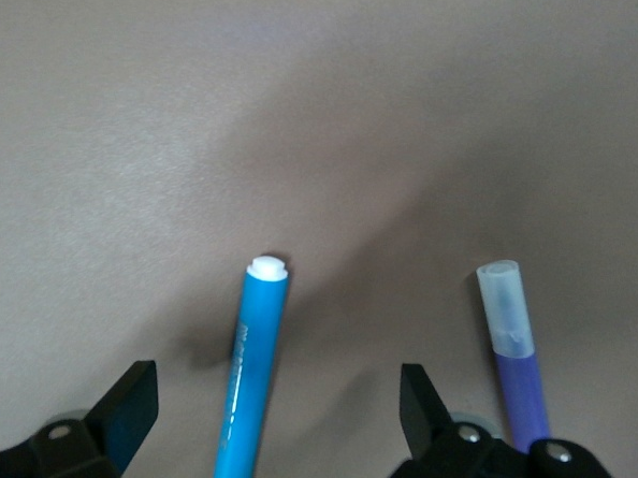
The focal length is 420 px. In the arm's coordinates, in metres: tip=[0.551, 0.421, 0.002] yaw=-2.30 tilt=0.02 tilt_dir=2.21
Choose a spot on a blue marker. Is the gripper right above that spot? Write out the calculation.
Blue marker: at (263, 294)
Where the gripper would land: (284, 362)
Error right in the image ~ -0.007 m
Error up in the image ~ 0.033 m
Image right, in the arm's axes = (cos(yaw), sin(yaw)) = (cos(-2.30), sin(-2.30)) = (-0.666, -0.746)
Image up, in the arm's axes = (-sin(yaw), cos(yaw)) = (0.746, -0.666)
Move = error right * image right + error up * image up = -0.007 * (-0.666, -0.746) + 0.033 * (0.746, -0.666) = (0.029, -0.017) m
Target = tip + move = (0.551, 0.421) + (0.029, -0.017) = (0.580, 0.404) m
Distance to move = sqrt(0.029**2 + (-0.017)**2) = 0.034 m
Lined up (within 0.02 m)? 0.034 >= 0.02, so no
